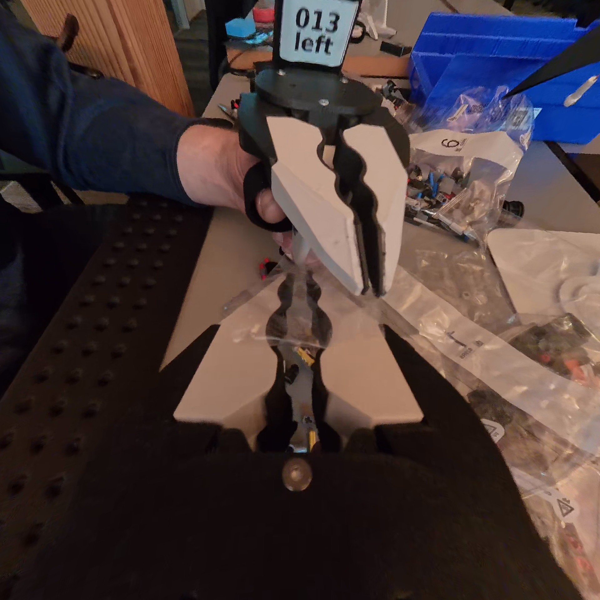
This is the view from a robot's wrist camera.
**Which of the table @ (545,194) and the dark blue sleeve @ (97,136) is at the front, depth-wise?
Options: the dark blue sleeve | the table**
the dark blue sleeve

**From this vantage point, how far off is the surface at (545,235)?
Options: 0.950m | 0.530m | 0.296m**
0.296m

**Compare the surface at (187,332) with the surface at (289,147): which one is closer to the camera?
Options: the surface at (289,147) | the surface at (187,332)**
the surface at (289,147)

